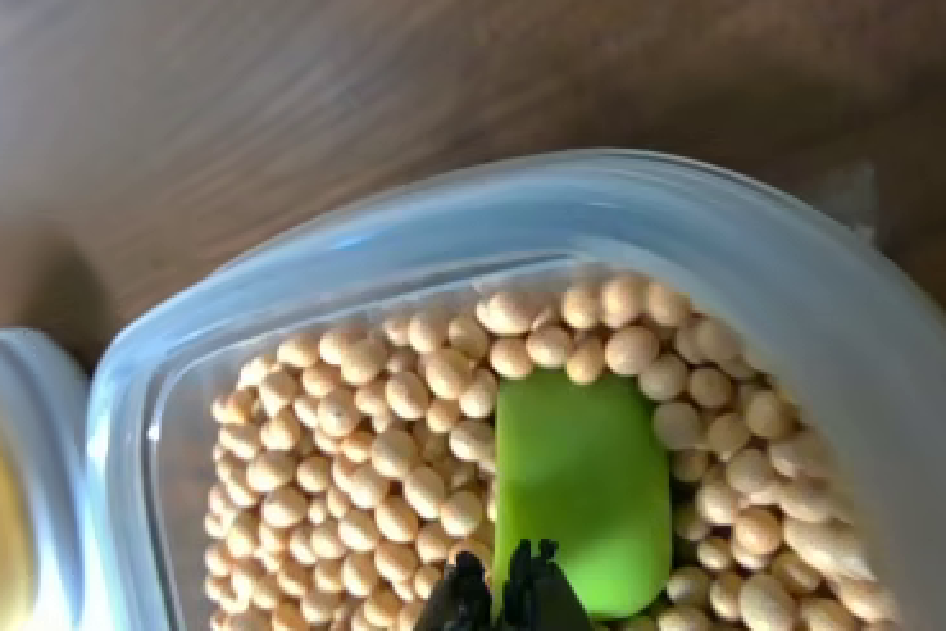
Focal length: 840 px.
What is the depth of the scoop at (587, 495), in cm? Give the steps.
Actual size ~ 2.2 cm
Edge pixels: (498, 495), (667, 495)
Size in pixels = 667 - 498 = 169 px
Distance = focal length * actual size / size in pixels = 840 * 2.2 / 169 = 10.9 cm
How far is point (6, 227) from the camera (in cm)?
39.6
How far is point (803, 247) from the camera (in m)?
0.07
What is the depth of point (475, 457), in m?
0.12
